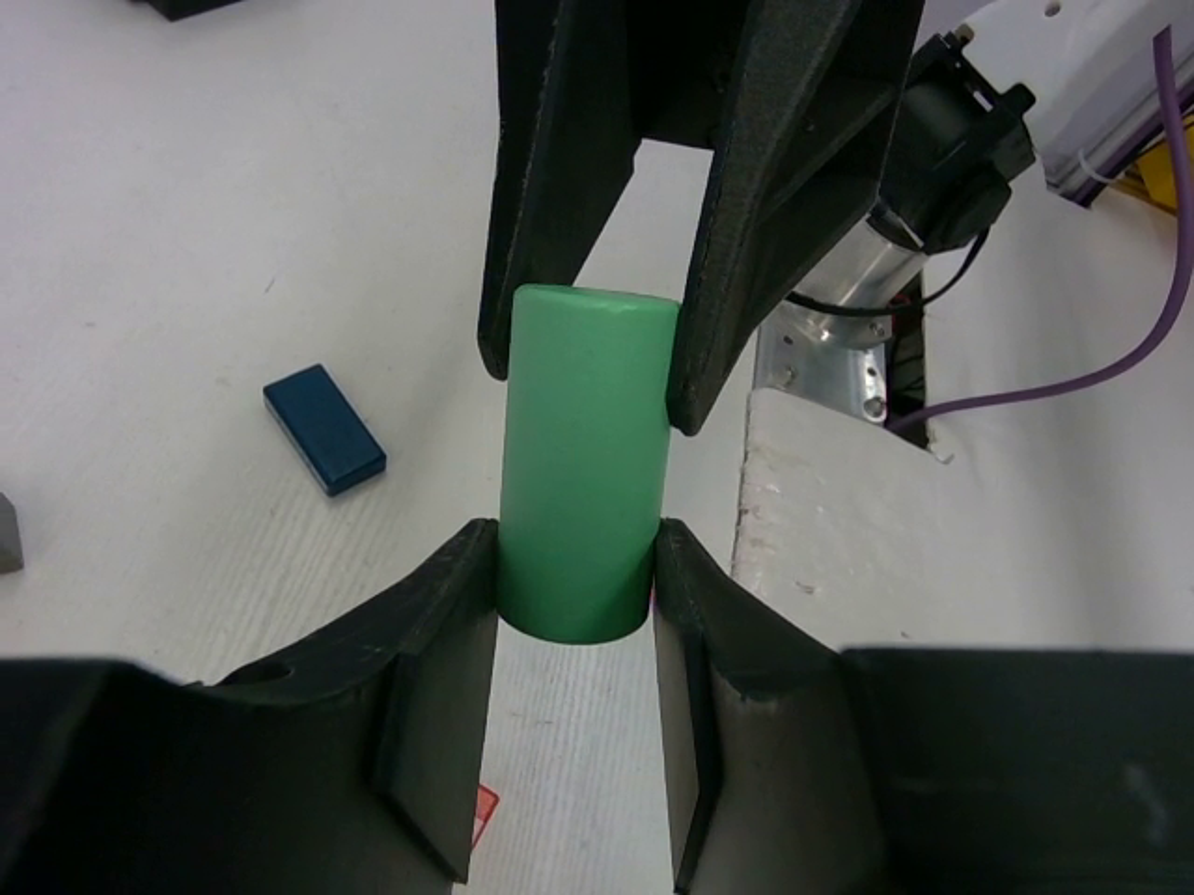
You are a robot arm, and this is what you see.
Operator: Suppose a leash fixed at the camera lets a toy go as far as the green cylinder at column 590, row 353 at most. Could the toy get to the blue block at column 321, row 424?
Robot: No
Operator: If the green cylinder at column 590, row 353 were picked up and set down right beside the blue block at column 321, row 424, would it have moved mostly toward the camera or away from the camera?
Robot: Away from the camera
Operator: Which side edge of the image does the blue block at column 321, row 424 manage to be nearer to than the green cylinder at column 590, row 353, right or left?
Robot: Left
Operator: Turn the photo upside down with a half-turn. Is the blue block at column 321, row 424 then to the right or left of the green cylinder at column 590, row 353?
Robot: Right
